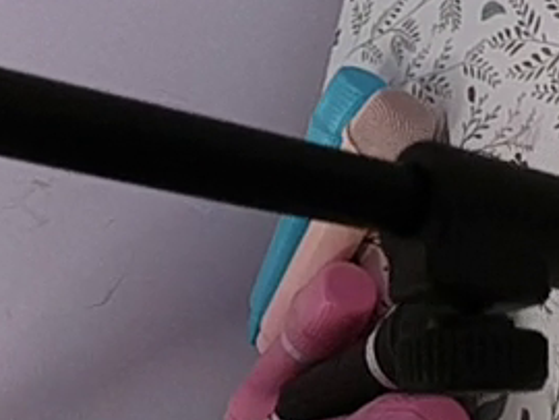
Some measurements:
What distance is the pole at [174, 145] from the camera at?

8.6 centimetres

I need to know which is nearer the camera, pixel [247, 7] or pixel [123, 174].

Pixel [123, 174]

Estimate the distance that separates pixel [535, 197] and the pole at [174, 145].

5.3 centimetres

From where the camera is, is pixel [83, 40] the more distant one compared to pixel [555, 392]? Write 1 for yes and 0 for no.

1

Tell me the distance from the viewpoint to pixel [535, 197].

10.0 centimetres

